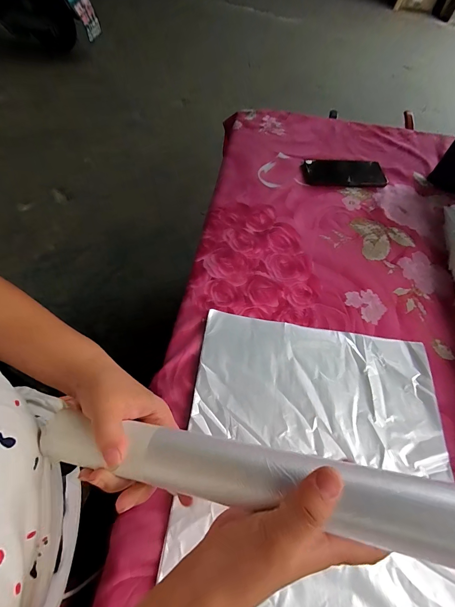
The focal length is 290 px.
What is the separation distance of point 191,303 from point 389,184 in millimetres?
466

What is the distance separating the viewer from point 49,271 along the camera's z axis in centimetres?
111.6

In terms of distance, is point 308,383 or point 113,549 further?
point 308,383

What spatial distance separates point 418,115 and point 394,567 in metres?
2.331

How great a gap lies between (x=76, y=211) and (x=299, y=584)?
1.467 m

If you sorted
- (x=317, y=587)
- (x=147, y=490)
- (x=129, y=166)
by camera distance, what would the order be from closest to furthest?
(x=147, y=490)
(x=317, y=587)
(x=129, y=166)

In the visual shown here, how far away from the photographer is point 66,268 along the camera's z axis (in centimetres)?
114.3

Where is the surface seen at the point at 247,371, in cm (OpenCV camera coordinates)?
(2.6, 9.0, 38.4)

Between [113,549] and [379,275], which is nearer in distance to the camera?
[113,549]

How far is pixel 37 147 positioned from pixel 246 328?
1313mm

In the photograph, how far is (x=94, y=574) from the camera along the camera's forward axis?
321 mm

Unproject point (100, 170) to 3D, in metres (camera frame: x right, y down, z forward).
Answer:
(-0.607, -0.636, 1.400)

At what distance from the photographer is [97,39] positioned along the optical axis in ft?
4.441

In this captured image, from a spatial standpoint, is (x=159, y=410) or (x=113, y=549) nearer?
(x=159, y=410)

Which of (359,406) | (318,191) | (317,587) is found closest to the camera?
(317,587)

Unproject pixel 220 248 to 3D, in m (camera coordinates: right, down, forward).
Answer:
(-0.012, -0.094, 0.499)

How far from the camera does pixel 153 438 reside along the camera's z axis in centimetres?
21.6

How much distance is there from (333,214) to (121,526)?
1.830 ft

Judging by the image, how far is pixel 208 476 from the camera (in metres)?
0.202

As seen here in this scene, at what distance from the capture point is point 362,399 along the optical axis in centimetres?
37.4

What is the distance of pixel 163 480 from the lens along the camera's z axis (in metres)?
0.208

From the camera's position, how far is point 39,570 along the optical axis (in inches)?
9.89

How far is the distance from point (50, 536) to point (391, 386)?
1.325ft
